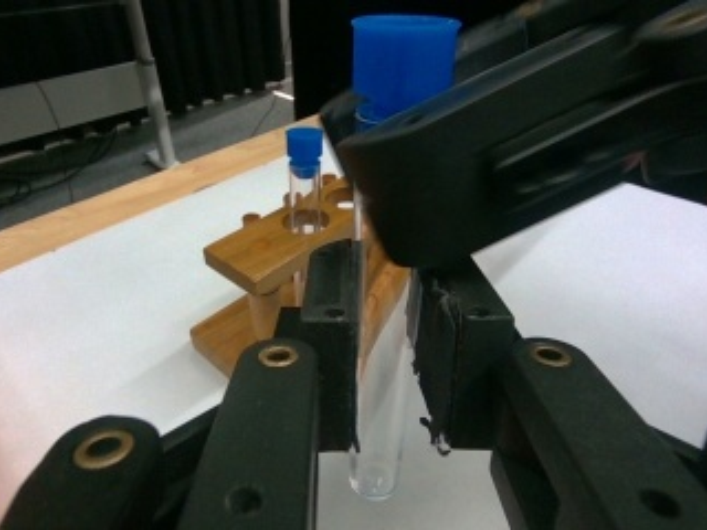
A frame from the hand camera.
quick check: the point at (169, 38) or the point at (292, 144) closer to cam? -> point at (292, 144)
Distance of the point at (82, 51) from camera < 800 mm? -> no
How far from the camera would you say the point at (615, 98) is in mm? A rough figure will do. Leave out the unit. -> 67
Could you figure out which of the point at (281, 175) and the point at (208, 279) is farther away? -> point at (281, 175)
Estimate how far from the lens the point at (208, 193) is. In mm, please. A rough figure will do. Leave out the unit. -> 418
